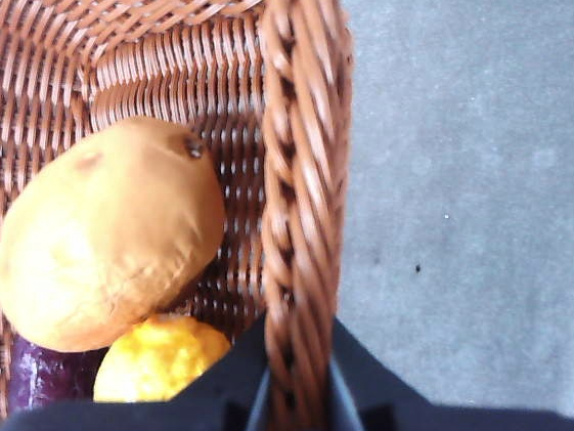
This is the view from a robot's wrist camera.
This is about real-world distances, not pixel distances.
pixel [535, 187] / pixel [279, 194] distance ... 18.7 cm
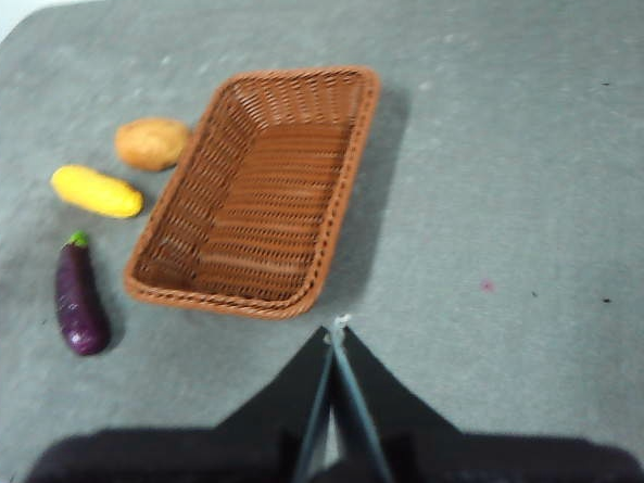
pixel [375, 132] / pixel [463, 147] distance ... 9.9 cm
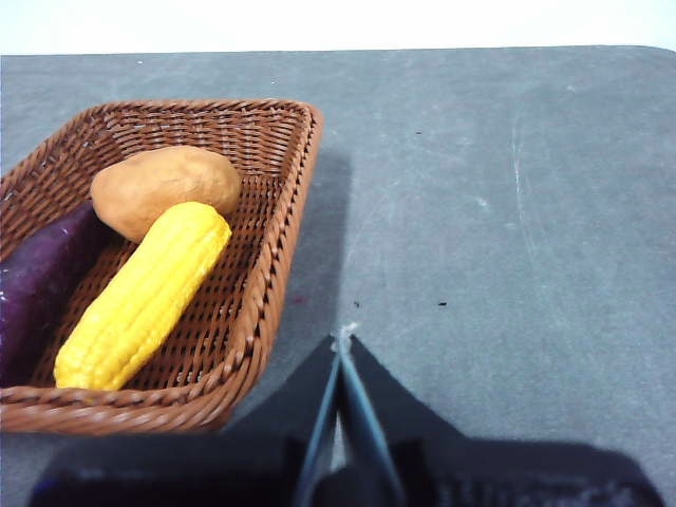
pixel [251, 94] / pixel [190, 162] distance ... 29.5 cm
